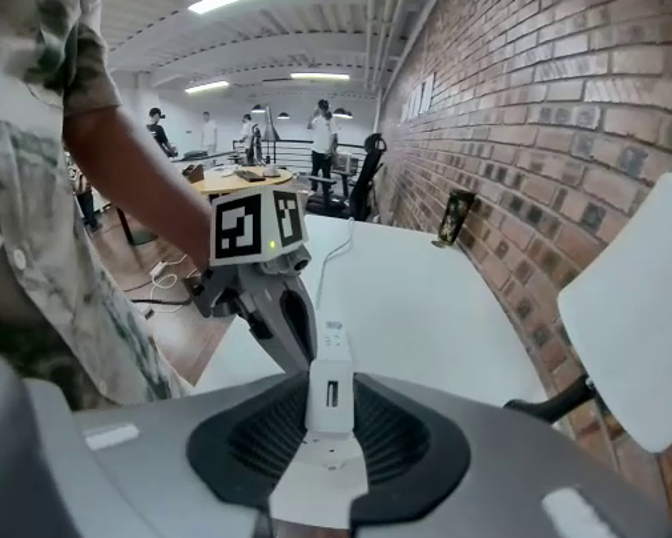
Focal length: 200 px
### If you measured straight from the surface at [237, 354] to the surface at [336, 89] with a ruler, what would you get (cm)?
545.5 centimetres

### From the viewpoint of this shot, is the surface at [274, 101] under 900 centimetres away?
yes

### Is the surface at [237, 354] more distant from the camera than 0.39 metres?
no

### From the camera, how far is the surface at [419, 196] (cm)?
Around 122.9 centimetres.

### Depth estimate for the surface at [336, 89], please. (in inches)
Roughly 147.2 inches.

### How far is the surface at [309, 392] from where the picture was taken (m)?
0.096 metres or so.

